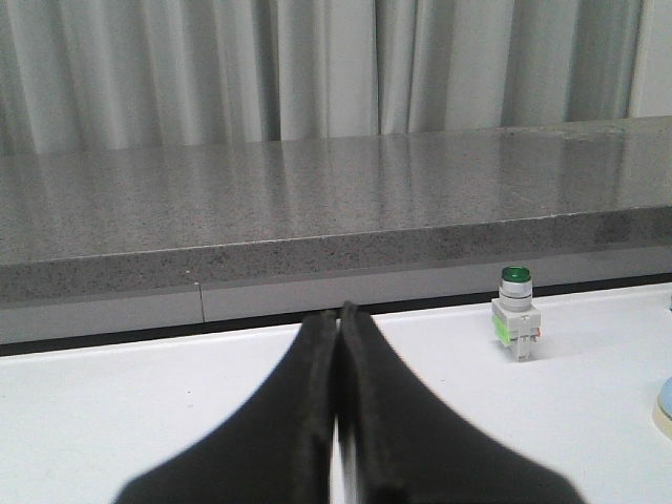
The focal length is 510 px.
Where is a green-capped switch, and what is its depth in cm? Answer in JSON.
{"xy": [515, 328], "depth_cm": 44.9}
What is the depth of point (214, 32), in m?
1.061
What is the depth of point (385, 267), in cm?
54.6
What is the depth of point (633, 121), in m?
1.150
